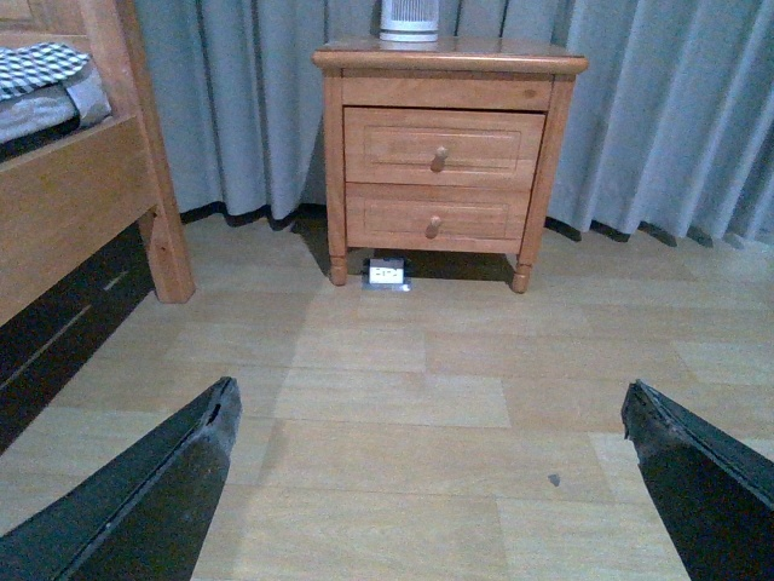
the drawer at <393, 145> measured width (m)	0.14
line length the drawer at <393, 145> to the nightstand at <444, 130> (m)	0.10
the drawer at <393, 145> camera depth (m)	0.91
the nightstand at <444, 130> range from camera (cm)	89
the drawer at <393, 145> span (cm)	36
